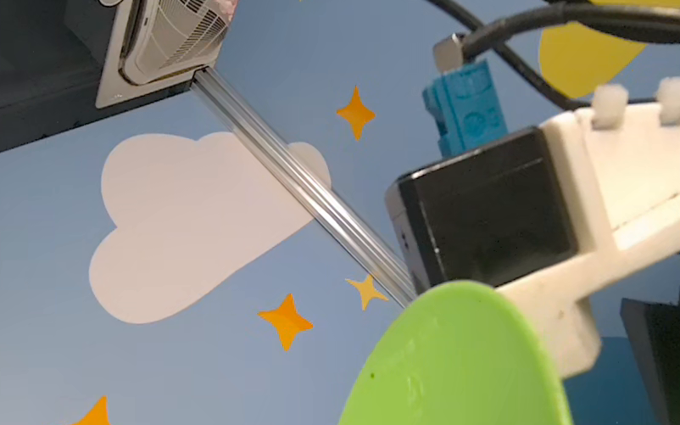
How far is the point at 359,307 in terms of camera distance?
28.38 inches

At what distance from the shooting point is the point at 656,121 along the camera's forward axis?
9.9cm

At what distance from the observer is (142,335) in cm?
56.7

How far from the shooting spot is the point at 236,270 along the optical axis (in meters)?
0.663

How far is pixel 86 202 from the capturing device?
625mm

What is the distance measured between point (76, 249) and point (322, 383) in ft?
0.921

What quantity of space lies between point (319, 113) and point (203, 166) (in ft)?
0.536

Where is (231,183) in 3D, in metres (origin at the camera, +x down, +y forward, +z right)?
(-0.028, 0.734, -0.130)

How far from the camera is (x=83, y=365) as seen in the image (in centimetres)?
52.8

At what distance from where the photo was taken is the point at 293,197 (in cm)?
77.4

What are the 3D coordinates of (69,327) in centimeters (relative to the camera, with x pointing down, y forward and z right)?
(10.2, 54.1, -24.2)

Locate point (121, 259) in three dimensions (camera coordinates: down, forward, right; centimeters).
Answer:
(4.9, 60.6, -21.8)

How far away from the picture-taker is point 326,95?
0.763 metres

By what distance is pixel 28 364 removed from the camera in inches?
19.99
